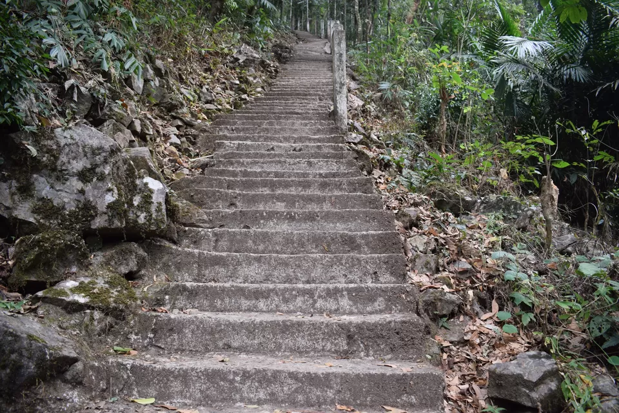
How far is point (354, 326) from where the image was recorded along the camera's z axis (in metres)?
3.06

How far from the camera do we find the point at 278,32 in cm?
1711

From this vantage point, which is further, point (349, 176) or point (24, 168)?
point (349, 176)

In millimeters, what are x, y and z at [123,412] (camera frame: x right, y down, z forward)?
(-1112, 1228, 2465)

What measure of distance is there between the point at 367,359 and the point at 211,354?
1.11m

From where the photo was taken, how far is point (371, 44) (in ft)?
41.4

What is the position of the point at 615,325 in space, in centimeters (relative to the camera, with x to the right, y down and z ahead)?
(210, 82, 283)

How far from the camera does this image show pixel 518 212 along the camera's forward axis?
4.50 metres

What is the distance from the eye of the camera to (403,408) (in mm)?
2633

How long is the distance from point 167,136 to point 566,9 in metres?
4.82

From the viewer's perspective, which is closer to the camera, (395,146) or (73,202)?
(73,202)

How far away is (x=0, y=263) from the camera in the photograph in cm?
289

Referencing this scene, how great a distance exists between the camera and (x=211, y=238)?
13.0 ft

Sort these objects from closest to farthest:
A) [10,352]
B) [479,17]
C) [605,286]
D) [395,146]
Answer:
[10,352]
[605,286]
[395,146]
[479,17]

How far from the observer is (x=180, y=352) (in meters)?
2.96

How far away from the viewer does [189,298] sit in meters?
3.33

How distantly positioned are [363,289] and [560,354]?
1.43 m

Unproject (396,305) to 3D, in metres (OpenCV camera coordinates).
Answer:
(0.70, 0.80, 3.33)

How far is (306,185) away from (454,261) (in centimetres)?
196

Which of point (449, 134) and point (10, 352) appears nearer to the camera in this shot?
point (10, 352)

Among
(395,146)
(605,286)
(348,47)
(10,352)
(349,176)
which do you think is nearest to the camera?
(10,352)

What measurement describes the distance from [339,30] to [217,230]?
436cm

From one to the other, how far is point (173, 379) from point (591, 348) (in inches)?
114
